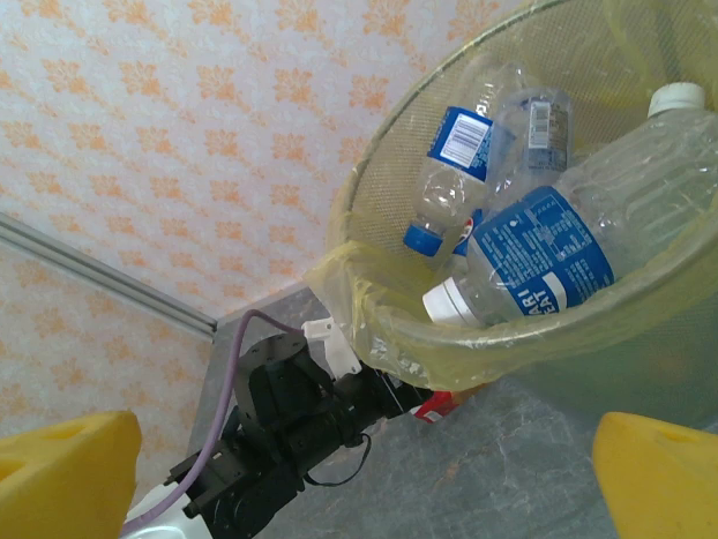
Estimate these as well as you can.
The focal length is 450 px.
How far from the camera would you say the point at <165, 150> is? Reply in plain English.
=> From where the picture was taken, the point at <165, 150> is about 64.9cm away.
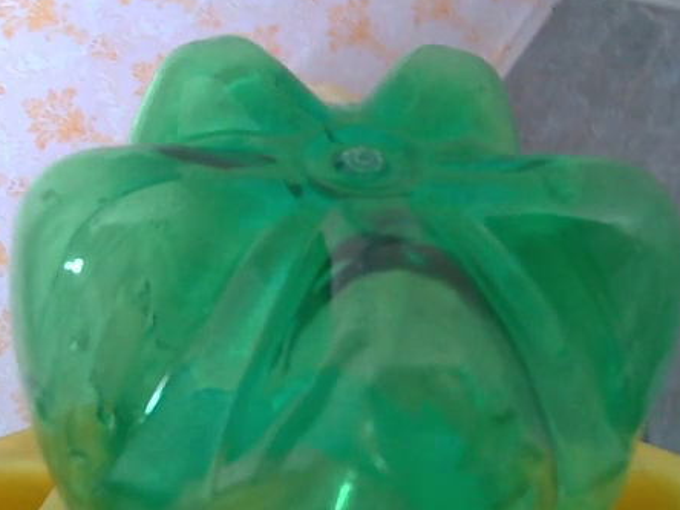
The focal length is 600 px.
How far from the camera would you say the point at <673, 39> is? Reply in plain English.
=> From where the picture was taken, the point at <673, 39> is about 49.6cm away.
